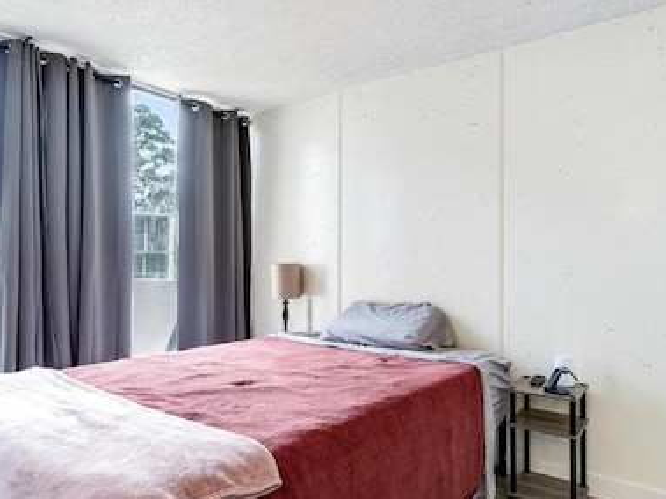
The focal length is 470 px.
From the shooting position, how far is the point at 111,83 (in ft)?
11.4

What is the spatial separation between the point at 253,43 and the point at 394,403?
87.6 inches

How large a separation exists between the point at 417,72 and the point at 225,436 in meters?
2.60

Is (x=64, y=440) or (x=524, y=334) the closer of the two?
(x=64, y=440)

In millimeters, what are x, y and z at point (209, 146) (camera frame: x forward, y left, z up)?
(4034, 946, 822)

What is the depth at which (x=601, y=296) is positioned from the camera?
90.7 inches

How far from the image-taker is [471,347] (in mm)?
2803

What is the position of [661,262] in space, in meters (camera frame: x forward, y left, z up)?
(2.12, -1.63, -0.07)

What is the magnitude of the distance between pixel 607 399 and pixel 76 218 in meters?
3.30

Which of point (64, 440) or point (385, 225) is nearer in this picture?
point (64, 440)

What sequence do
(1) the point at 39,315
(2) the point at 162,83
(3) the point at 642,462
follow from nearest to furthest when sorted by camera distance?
(3) the point at 642,462 → (1) the point at 39,315 → (2) the point at 162,83

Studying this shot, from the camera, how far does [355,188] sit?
350 centimetres

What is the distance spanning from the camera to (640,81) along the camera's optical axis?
7.26ft

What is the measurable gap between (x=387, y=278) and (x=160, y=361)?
58.6 inches

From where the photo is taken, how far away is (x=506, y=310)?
105 inches

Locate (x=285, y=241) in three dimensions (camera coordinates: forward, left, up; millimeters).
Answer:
(4041, 357, 61)

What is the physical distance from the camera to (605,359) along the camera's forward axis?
2279 millimetres

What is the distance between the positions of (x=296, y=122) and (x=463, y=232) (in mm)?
1808

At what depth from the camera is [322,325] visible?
12.2ft

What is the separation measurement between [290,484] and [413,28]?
2.33m

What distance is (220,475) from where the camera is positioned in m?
1.17

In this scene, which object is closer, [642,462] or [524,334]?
[642,462]

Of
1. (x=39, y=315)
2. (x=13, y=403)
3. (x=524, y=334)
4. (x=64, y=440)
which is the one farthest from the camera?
(x=39, y=315)
